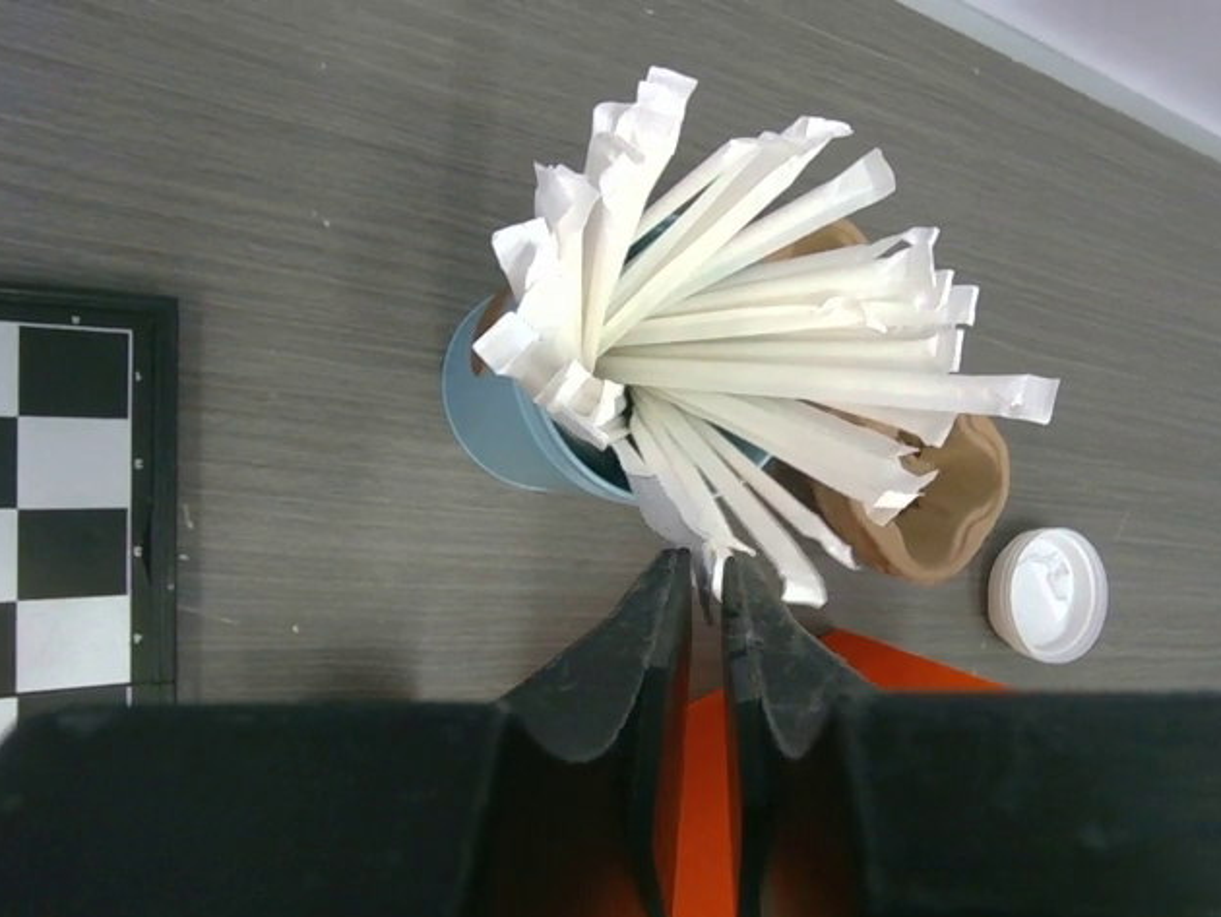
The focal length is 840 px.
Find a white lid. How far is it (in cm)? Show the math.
Position in the image: (1045, 596)
Opposite edges: (1046, 528), (1046, 662)
Apparent span = 662 - 528 = 134 px
Physical span ≈ 9.3 cm
Distance from the camera = focal length · physical span / apparent span = 840 · 9.3 / 134 = 58.3 cm
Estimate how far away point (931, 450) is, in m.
0.50
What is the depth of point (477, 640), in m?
0.42
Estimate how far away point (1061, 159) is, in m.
0.61
